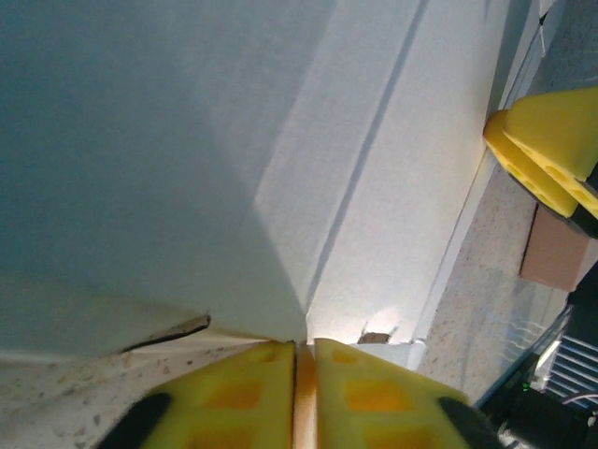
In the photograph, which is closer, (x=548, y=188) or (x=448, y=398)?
(x=448, y=398)

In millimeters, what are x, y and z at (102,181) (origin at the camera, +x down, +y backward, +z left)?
(-9, -77, 42)

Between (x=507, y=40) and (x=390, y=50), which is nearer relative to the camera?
(x=390, y=50)

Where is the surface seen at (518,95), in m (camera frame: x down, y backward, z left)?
(-0.076, -0.215, -0.131)

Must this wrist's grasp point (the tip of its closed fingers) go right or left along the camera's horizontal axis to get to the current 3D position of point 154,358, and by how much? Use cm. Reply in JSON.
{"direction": "left", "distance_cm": 4.0}

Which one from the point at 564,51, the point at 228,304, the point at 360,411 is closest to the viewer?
the point at 360,411

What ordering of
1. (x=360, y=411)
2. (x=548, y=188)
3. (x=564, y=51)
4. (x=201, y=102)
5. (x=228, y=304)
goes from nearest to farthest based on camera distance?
(x=360, y=411), (x=201, y=102), (x=228, y=304), (x=548, y=188), (x=564, y=51)

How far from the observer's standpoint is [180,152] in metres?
0.086

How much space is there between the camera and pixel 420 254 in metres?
0.182

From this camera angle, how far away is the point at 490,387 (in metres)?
0.378

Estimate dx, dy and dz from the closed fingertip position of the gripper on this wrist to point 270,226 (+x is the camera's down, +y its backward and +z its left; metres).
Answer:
(-0.033, -0.017, 0.010)

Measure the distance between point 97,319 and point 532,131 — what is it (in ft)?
0.526

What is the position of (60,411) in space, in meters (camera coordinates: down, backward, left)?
(0.043, -0.084, 0.055)

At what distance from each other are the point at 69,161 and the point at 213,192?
0.109 ft

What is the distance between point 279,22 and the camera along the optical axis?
9.5 cm

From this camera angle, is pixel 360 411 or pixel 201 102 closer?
pixel 360 411

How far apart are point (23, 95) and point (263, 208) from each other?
0.198ft

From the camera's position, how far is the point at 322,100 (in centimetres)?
11.1

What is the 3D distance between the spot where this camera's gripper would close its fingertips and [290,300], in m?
0.033

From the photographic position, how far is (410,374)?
0.232 ft

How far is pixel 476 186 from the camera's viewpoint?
0.207 metres

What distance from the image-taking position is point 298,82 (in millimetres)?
104

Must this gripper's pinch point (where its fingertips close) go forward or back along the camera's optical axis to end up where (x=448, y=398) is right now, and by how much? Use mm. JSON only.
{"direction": "back", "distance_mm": 31}

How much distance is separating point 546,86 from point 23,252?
0.300 m

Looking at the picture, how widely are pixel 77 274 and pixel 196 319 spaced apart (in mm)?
35

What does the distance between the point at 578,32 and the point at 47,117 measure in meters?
0.336

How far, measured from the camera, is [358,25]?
113 mm
